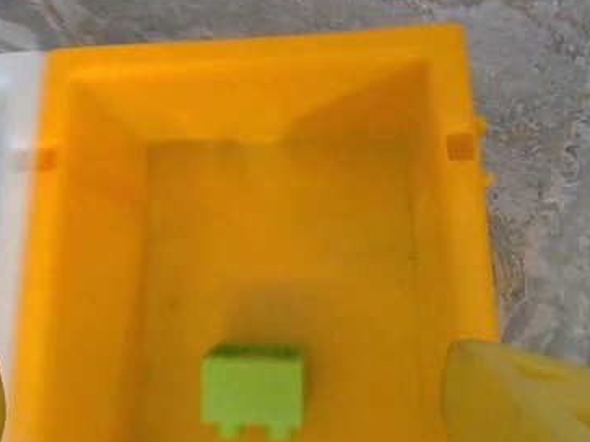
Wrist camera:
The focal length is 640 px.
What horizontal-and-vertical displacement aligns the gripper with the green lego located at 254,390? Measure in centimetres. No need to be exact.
Right: 1cm; down: 8cm.
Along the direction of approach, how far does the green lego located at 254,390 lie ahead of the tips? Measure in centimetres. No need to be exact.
7cm.
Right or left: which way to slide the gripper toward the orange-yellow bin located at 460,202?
Right.
